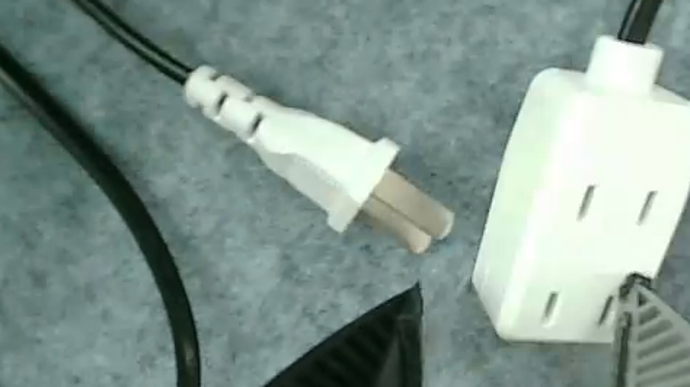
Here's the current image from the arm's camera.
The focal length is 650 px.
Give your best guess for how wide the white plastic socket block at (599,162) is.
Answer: Maybe 3.4 centimeters.
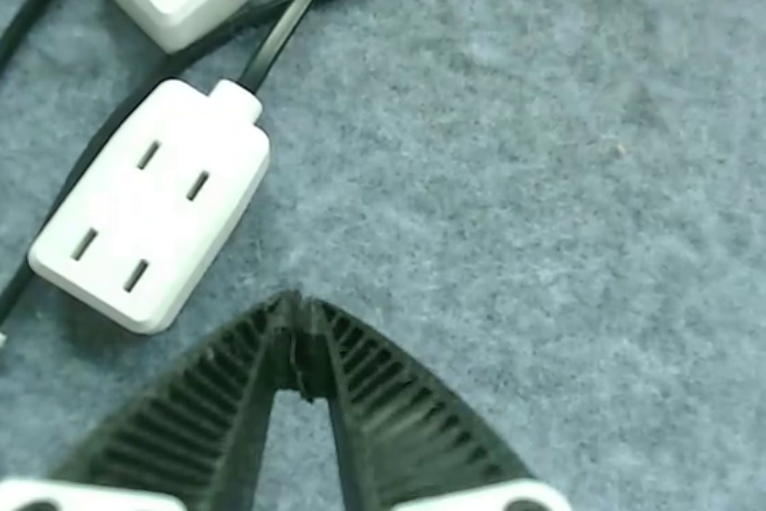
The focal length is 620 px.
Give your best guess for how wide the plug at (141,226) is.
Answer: Maybe 3.1 centimeters.
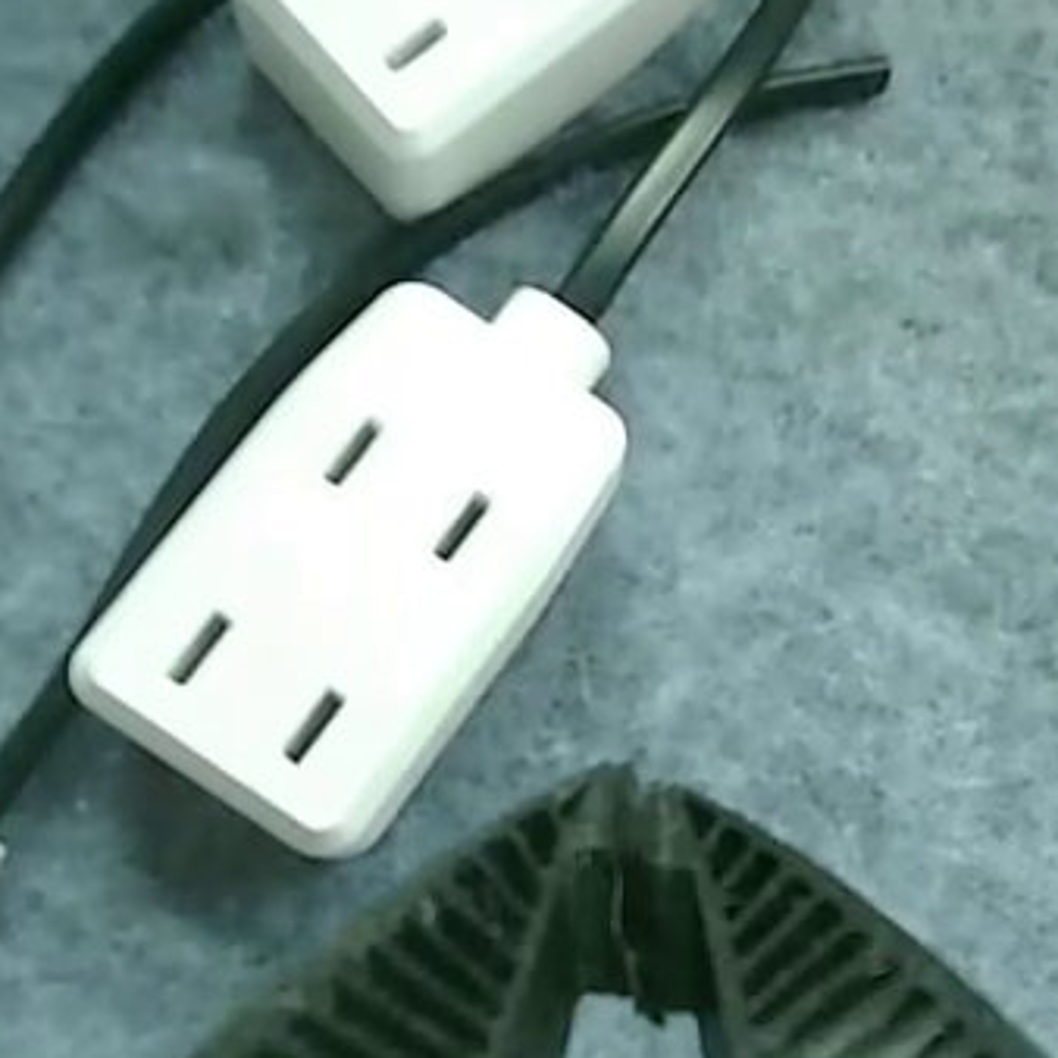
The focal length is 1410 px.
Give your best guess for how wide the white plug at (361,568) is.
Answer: Maybe 3.0 centimeters.
